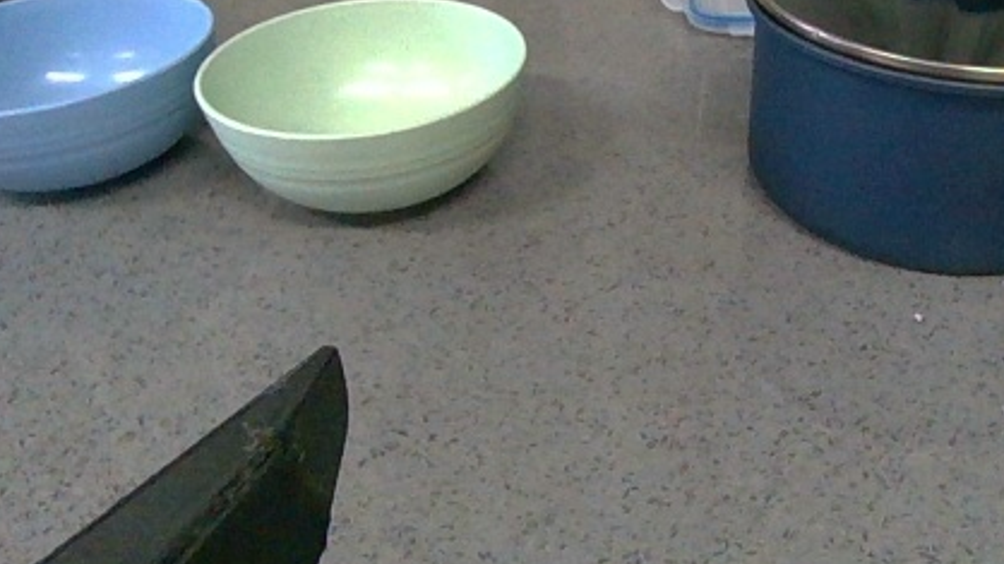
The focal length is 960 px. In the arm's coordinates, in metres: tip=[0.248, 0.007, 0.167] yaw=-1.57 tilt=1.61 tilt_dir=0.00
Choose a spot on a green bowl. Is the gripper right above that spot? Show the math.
Green bowl: at (356, 106)
Going straight down, the gripper lands: below the picture
Offset right in the picture ≈ -0.145 m
Offset up in the picture ≈ 0.327 m
Picture right, in the arm's axes = (cos(yaw), sin(yaw)) = (cos(-1.57), sin(-1.57)) = (0.001, -1.000)
Picture up, in the arm's axes = (-sin(yaw), cos(yaw)) = (1.000, 0.001)
Move = offset right × picture right + offset up × picture up = -0.145 × (0.001, -1.000) + 0.327 × (1.000, 0.001) = (0.327, 0.145) m
Target = tip + move = (0.248, 0.007) + (0.327, 0.145) = (0.575, 0.152) m
Distance to move = √(0.327² + 0.145²) = 0.358 m
Lined up (within 0.02 m)? 0.358 ≥ 0.02, so no
